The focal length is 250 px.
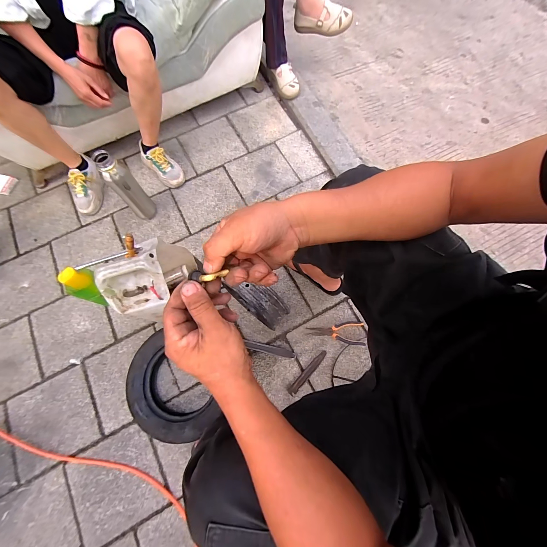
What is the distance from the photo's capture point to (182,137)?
1096 millimetres

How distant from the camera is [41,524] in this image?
667 mm

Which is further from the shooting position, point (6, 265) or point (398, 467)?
point (6, 265)

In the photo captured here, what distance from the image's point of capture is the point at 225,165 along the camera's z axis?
1067 millimetres

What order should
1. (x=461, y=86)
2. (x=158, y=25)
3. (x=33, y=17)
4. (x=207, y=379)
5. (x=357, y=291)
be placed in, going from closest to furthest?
(x=207, y=379) < (x=357, y=291) < (x=33, y=17) < (x=158, y=25) < (x=461, y=86)

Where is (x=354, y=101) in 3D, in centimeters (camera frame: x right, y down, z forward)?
(38.5, -81.1, 117.7)

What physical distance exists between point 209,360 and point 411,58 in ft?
5.653

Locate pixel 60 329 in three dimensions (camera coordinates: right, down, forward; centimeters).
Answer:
(-71.9, 18.8, 83.9)

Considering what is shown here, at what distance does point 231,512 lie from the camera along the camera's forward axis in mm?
278

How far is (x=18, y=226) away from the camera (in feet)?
3.134

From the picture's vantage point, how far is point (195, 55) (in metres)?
0.874

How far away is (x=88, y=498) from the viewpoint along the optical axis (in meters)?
0.685

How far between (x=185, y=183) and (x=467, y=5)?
5.861 feet

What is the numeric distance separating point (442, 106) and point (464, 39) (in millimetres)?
485

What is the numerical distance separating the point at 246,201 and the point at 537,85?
150.9 cm

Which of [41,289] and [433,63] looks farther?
[433,63]

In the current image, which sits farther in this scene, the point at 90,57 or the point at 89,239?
the point at 89,239

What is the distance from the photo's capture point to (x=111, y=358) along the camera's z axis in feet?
2.670

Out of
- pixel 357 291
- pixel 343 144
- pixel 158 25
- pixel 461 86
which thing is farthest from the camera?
pixel 461 86

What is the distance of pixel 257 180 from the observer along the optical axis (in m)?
1.037

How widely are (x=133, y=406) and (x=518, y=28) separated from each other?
7.996 feet

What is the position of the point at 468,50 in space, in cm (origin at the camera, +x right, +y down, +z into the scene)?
(98.9, -113.0, 126.0)

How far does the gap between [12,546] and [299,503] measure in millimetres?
965
